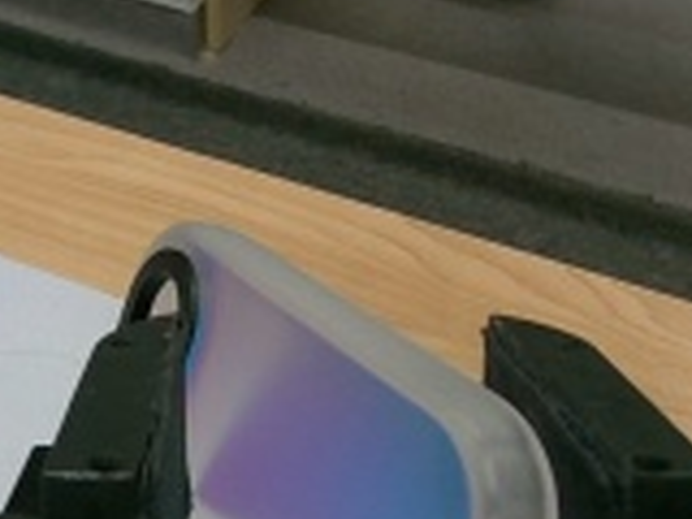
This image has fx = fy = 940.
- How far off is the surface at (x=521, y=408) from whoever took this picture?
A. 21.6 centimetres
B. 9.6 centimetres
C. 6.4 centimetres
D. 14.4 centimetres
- B. 9.6 centimetres
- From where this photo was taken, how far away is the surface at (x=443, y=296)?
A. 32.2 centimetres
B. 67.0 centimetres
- A. 32.2 centimetres
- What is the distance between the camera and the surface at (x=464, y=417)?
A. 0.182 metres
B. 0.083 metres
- B. 0.083 metres
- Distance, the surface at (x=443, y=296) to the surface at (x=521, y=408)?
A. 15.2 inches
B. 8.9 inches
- B. 8.9 inches
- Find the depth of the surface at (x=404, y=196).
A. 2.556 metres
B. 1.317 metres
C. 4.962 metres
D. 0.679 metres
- B. 1.317 metres
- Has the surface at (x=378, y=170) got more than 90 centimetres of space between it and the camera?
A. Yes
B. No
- A. Yes
